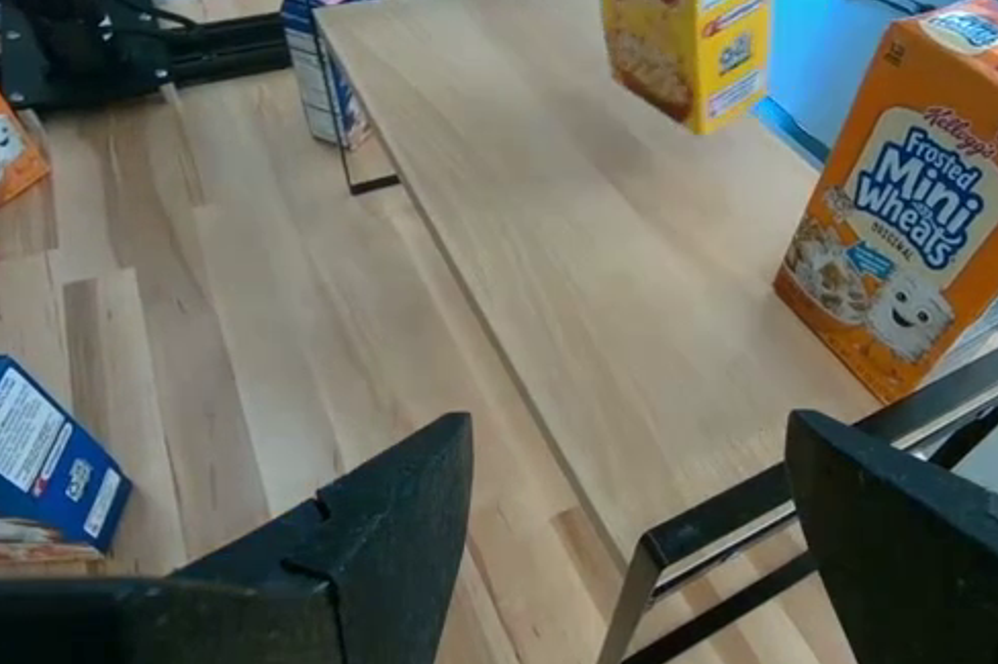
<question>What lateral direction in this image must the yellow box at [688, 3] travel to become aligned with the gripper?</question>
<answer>left</answer>
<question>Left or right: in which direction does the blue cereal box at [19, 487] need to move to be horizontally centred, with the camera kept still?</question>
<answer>right</answer>
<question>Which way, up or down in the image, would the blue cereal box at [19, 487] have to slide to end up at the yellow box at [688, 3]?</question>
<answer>up</answer>
